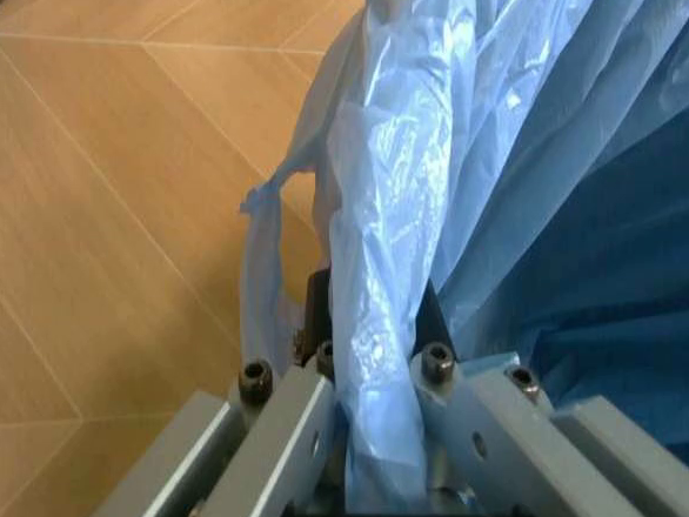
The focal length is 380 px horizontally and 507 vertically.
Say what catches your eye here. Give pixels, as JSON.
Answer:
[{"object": "blue bag", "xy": [394, 273]}]

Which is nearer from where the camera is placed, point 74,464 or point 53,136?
point 74,464

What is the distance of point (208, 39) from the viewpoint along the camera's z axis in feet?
1.844

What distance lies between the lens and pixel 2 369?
35.1 centimetres

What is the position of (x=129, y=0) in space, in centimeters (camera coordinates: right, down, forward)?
(-32.6, -29.3, 56.4)

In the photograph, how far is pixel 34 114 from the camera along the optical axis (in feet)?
1.537

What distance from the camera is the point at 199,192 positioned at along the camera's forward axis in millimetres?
458

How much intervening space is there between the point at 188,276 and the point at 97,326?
9.6 cm

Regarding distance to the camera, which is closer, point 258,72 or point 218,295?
point 218,295

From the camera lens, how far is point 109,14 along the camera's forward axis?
54.8cm

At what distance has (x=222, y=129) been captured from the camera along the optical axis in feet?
1.652

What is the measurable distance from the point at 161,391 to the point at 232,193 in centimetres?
19.0

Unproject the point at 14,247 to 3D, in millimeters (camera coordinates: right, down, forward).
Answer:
(-357, -9, 396)

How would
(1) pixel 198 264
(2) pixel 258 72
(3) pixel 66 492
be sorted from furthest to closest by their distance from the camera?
1. (2) pixel 258 72
2. (1) pixel 198 264
3. (3) pixel 66 492

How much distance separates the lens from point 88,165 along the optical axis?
0.452 meters

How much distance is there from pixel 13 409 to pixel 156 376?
12.6cm

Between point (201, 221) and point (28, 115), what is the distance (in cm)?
25.5

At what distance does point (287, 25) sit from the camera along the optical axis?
599mm
